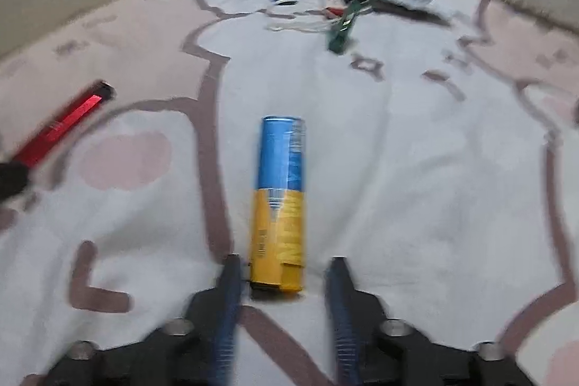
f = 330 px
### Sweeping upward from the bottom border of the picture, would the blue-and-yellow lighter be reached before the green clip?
Yes.

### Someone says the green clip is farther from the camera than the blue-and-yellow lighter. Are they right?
Yes.

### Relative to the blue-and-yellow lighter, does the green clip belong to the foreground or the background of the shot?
The background.

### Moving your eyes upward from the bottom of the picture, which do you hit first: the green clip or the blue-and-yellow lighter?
The blue-and-yellow lighter.

